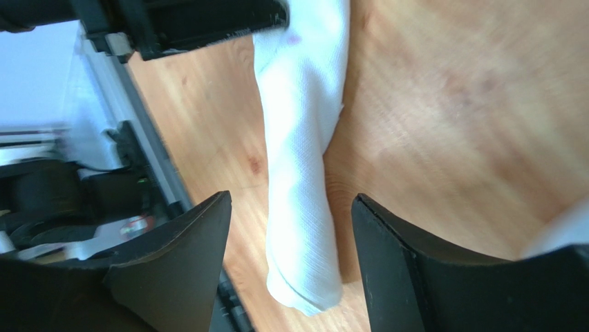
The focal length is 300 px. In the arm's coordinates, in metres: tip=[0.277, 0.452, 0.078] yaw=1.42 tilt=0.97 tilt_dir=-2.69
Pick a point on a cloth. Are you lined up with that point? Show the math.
Cloth: pixel (299, 52)
Going straight down, the gripper lands at: (353, 180)
Gap right in the picture ≈ -0.017 m
Gap up in the picture ≈ 0.078 m
Picture right, in the arm's axes = (cos(yaw), sin(yaw)) = (cos(1.42), sin(1.42)) = (0.150, 0.989)
Picture up, in the arm's axes = (-sin(yaw), cos(yaw)) = (-0.989, 0.150)
Move = gap right × picture right + gap up × picture up = -0.017 × (0.150, 0.989) + 0.078 × (-0.989, 0.150) = (-0.080, -0.005) m
Target = tip + move = (0.277, 0.452) + (-0.080, -0.005) = (0.197, 0.447) m
Length of the move = √((-0.080)² + (-0.005)²) = 0.080 m
Lined up (within 0.02 m)? 0.080 ≥ 0.02, so no
